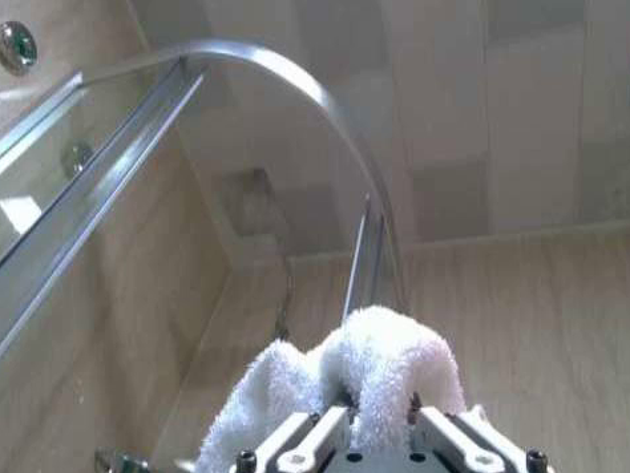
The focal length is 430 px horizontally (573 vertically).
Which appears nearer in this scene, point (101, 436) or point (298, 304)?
point (101, 436)

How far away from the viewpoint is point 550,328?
1.370 metres

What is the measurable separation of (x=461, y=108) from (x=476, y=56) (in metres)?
0.139

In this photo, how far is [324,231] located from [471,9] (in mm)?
854

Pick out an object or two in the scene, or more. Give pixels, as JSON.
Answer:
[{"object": "towel", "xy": [368, 362]}]

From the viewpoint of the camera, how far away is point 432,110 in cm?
149.6

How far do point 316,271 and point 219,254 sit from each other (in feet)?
1.472

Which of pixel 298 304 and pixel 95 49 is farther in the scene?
pixel 298 304

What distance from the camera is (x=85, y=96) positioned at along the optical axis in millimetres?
1353

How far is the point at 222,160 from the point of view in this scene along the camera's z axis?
70.68 inches

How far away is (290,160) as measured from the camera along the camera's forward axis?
5.648 feet

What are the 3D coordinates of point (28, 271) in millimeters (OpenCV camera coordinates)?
(-451, 43, 727)

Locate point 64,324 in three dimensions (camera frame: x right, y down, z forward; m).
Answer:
(-0.703, 0.189, 1.282)

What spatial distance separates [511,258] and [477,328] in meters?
0.296

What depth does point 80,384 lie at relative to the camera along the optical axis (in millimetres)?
1308

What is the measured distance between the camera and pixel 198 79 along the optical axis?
1177 millimetres

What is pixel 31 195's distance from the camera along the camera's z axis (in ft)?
3.814

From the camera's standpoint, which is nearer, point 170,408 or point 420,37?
point 420,37
